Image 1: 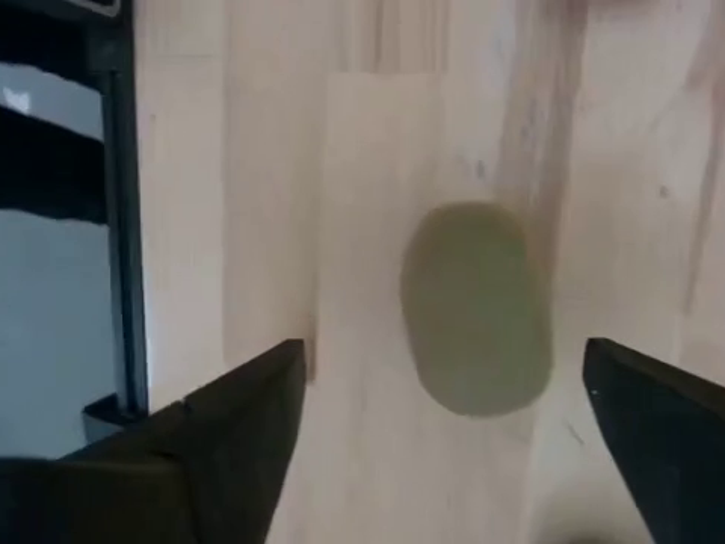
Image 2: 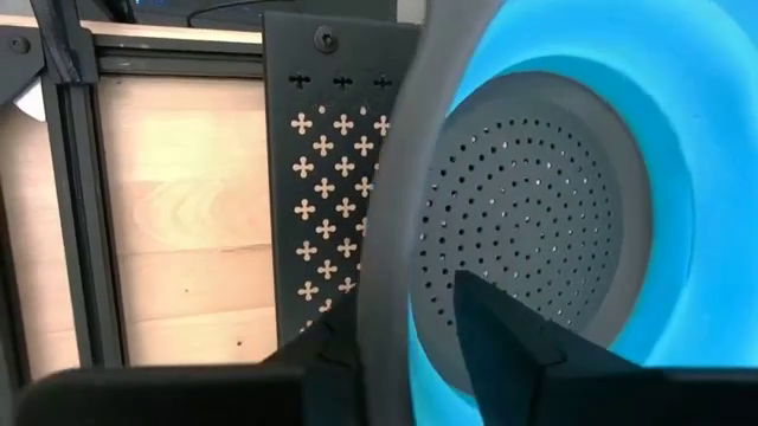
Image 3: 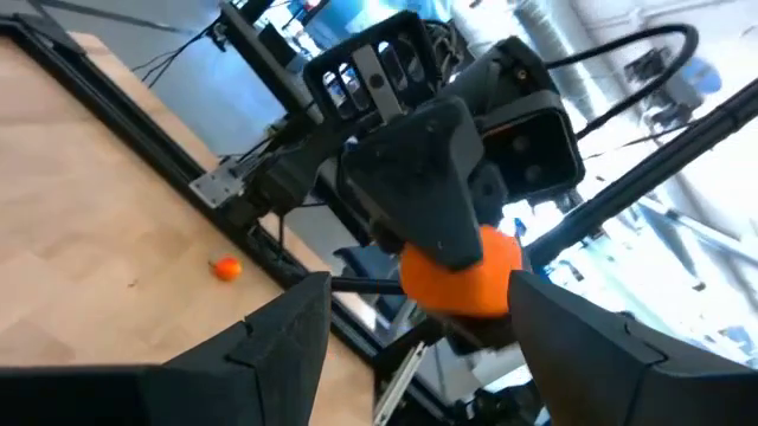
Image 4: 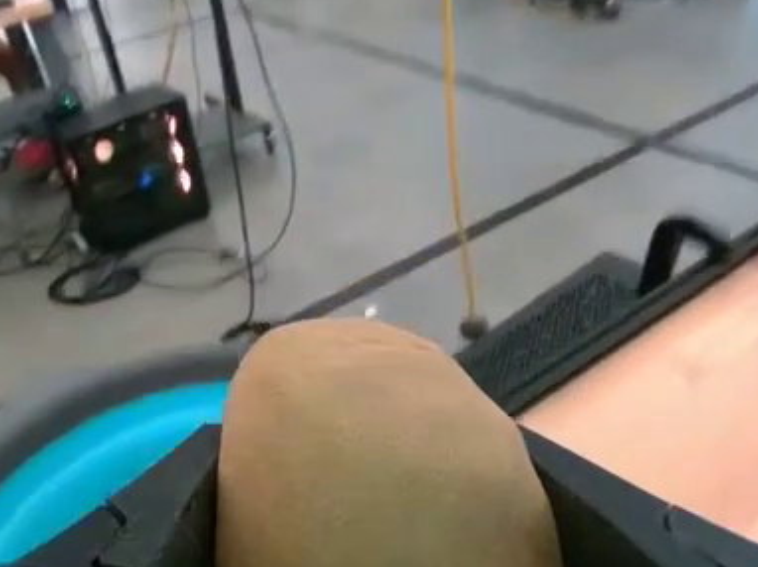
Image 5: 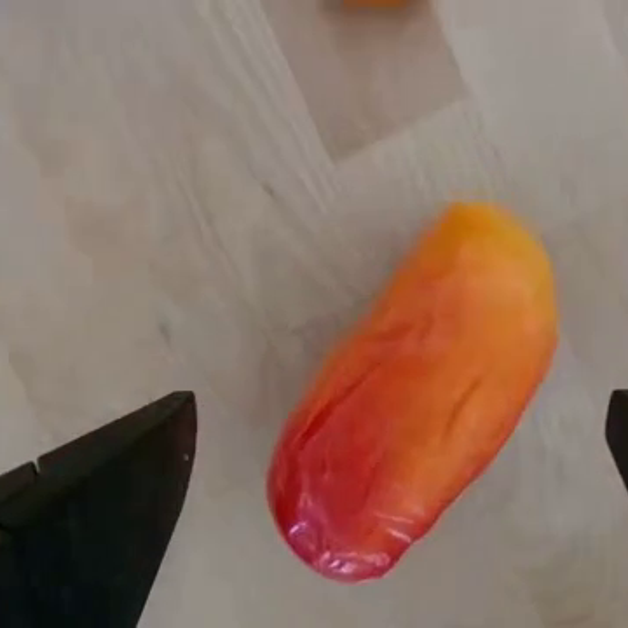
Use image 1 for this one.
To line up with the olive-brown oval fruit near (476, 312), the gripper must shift right.
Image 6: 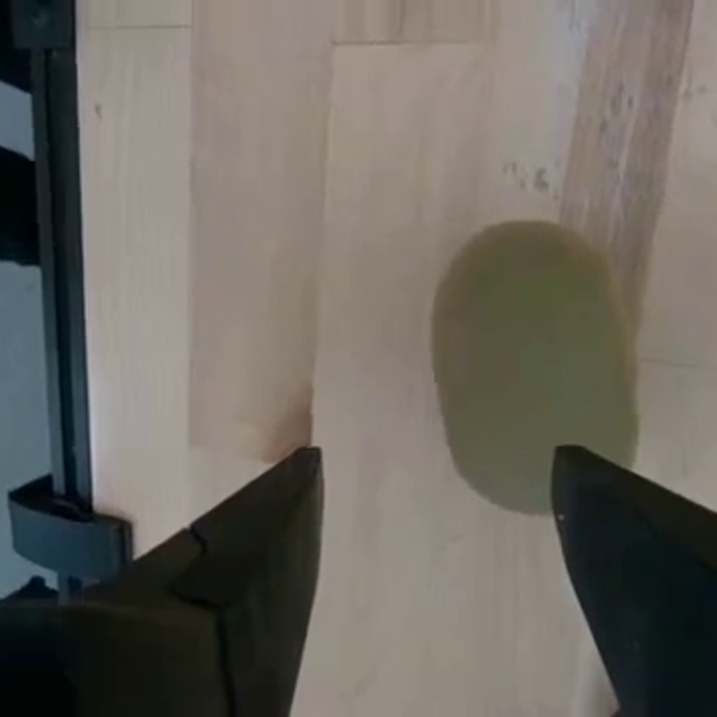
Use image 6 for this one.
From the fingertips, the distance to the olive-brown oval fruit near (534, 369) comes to 1.9 inches.
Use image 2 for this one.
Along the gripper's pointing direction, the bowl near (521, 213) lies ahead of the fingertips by 2.4 inches.
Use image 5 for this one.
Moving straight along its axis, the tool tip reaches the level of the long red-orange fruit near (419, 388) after 1.3 inches.
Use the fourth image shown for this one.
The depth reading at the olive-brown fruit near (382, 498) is 3.0 inches.
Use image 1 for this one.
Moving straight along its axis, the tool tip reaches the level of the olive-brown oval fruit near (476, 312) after 3.1 inches.
